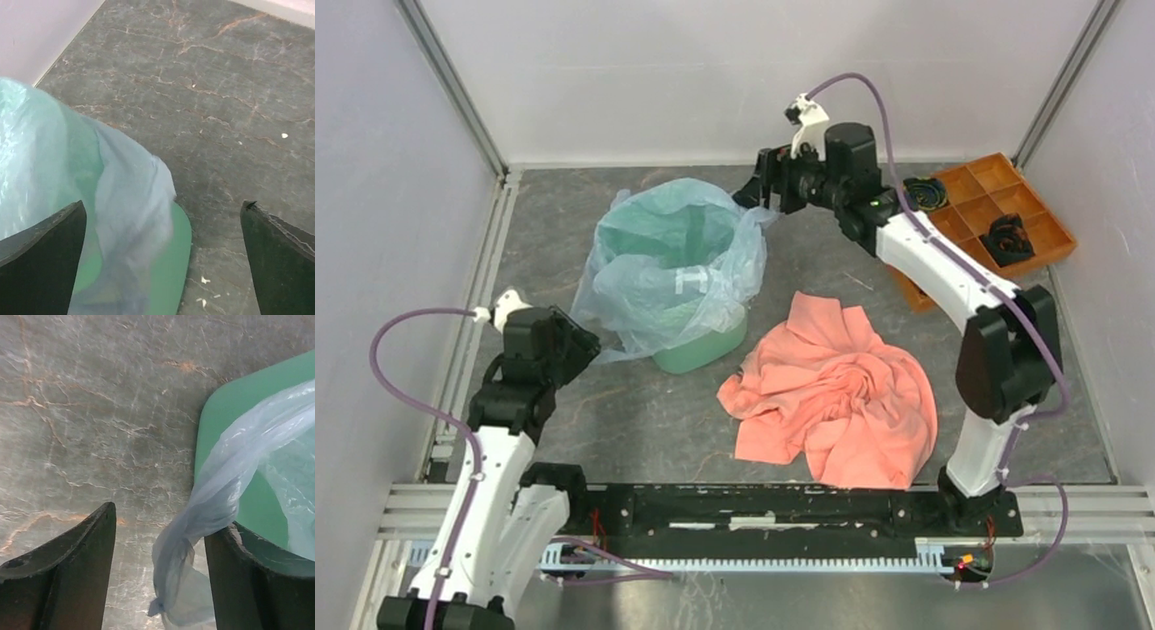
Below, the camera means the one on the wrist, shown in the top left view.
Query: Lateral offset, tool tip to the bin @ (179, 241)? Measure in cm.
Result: 1.8 centimeters right, more or less.
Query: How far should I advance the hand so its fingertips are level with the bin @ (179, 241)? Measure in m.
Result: The bin @ (179, 241): 0.091 meters.
